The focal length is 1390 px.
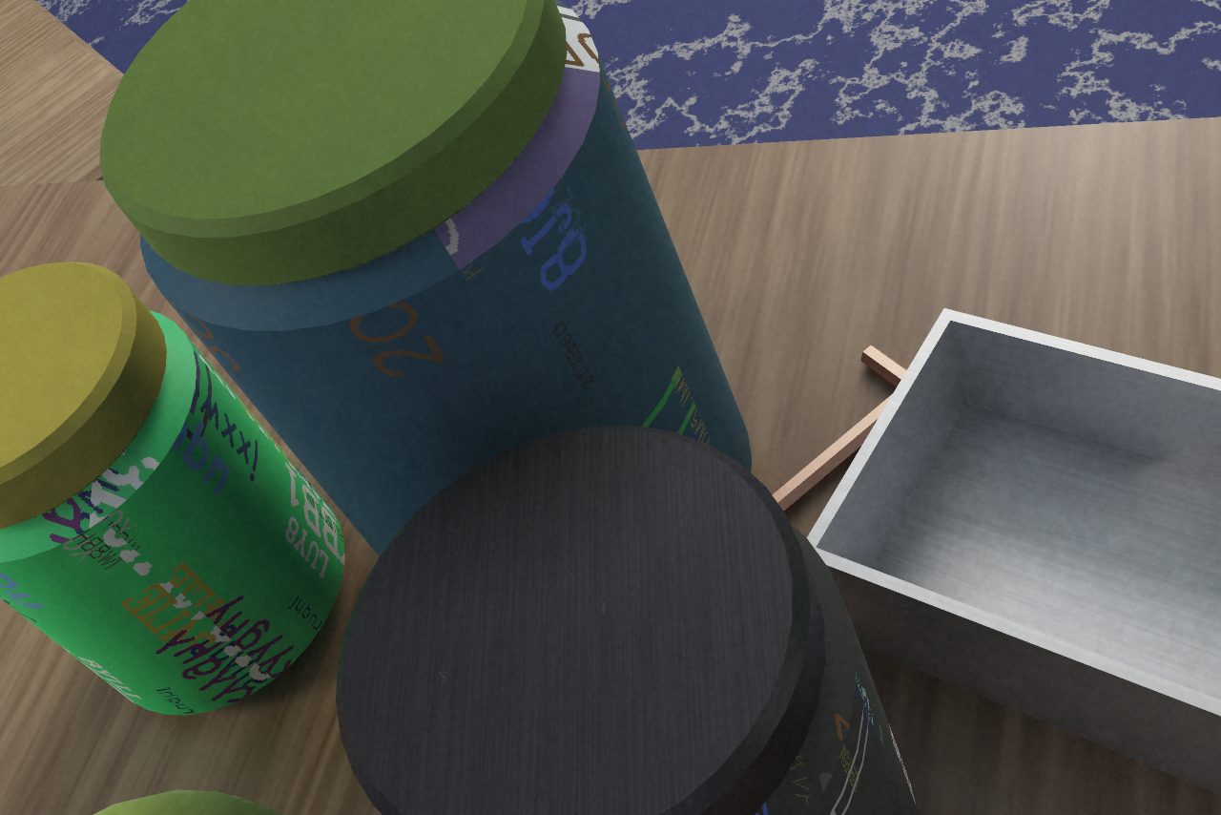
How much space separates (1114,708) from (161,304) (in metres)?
0.306

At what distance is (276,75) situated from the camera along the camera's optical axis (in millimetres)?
230

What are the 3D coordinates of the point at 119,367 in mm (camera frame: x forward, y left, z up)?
(269, 95, 8)

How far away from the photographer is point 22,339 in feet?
0.924

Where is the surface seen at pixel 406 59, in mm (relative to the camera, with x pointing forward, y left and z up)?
(221, 32, 55)

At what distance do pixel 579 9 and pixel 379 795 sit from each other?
1683 millimetres

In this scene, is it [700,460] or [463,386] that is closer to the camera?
[700,460]

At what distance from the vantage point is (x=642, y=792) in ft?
0.590

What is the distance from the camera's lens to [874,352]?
329 mm

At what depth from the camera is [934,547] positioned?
29.4 centimetres

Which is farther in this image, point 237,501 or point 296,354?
point 237,501

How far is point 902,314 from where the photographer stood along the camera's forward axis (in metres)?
0.339

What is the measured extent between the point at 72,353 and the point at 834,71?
1.378 meters

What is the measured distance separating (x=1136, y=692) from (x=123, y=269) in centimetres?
33.9

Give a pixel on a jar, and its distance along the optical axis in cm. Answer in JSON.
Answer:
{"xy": [409, 236], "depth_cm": 21.4}

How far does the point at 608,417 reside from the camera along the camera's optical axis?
0.257 m

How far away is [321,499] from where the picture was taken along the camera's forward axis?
1.126ft

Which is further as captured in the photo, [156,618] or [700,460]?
[156,618]
